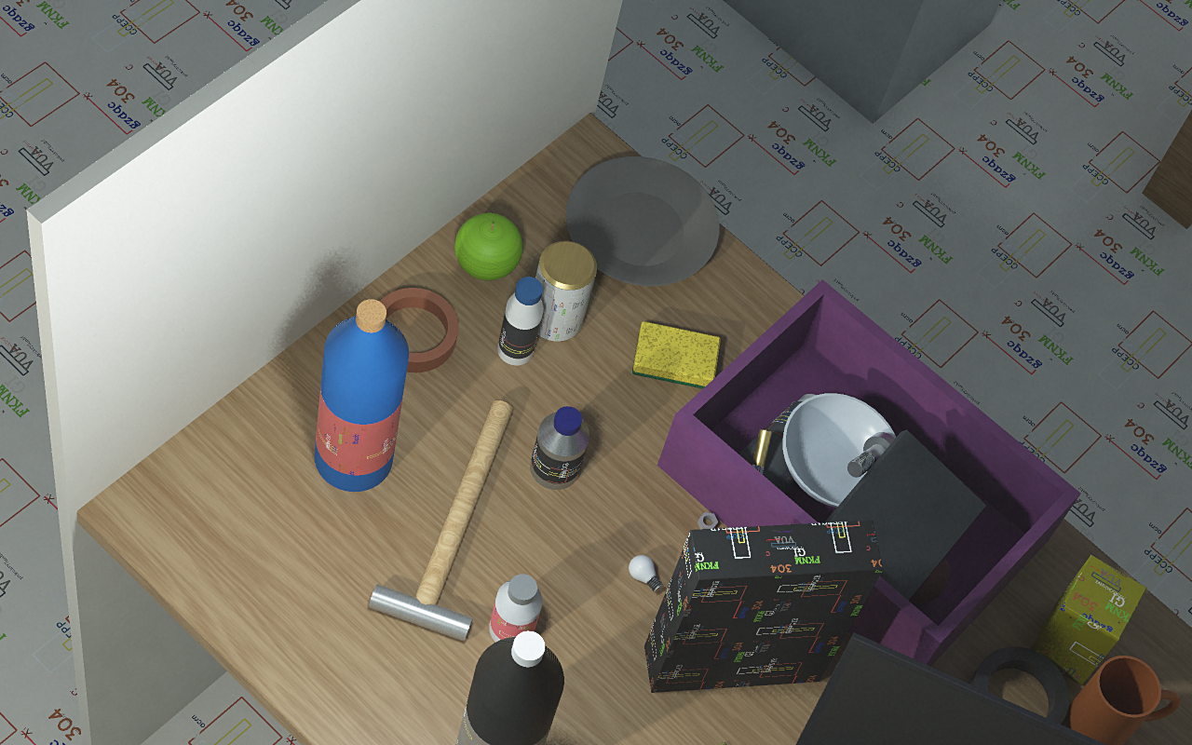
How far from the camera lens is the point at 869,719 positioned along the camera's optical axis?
2505mm

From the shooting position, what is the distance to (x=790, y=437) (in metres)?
2.679

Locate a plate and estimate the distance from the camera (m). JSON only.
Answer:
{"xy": [643, 221], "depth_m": 2.901}

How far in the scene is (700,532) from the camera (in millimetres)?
2377

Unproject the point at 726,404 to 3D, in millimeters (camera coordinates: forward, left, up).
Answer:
(2740, -149, -37)

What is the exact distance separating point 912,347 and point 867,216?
25.5cm

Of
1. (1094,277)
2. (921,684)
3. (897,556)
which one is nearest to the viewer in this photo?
(921,684)

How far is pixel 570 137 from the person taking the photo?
9.691ft

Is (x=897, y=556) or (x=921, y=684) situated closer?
(x=921, y=684)

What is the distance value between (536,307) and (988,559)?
23.23 inches

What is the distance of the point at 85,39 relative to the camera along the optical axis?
392.1 cm

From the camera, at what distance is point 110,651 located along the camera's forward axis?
9.792 ft

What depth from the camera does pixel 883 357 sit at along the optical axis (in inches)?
107.89

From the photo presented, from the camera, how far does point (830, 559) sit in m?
2.383

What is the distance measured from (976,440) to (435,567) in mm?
629

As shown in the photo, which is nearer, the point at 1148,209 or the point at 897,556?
the point at 897,556

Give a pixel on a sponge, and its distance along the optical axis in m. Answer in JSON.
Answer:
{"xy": [676, 355], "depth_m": 2.788}

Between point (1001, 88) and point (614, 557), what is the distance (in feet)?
5.812

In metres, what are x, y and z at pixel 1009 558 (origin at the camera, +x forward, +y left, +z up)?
(2.606, -0.450, -0.202)
